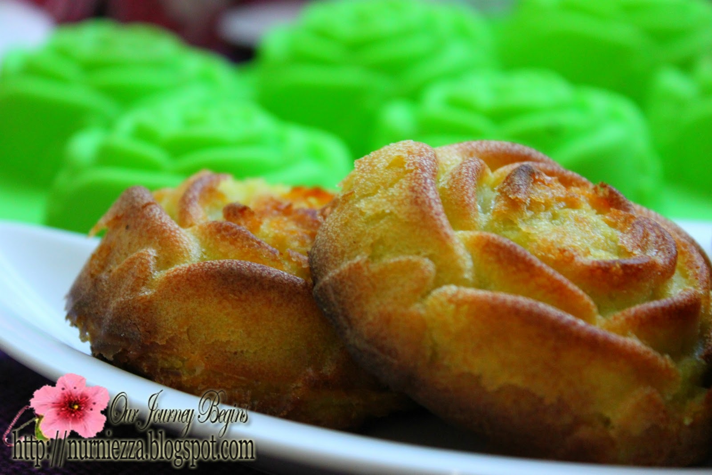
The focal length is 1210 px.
### The bright green dessert at (x=187, y=153) length? (in cm) Roughly is fine.
7 cm

### Where along the depth axis is the bright green dessert at (x=187, y=153), counting from the camera? (in cm) Roughly is fine.
29 cm

